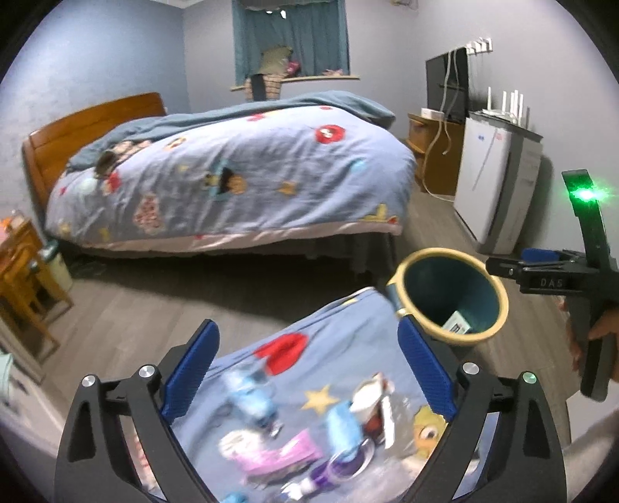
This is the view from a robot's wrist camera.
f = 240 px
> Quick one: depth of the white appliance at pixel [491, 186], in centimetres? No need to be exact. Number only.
74
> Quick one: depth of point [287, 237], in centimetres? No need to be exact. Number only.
58
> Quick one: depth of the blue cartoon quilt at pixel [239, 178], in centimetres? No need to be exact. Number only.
61
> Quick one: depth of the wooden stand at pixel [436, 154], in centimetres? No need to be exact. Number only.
122
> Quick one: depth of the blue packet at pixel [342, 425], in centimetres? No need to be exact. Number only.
23
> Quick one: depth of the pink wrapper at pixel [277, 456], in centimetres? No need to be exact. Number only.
22
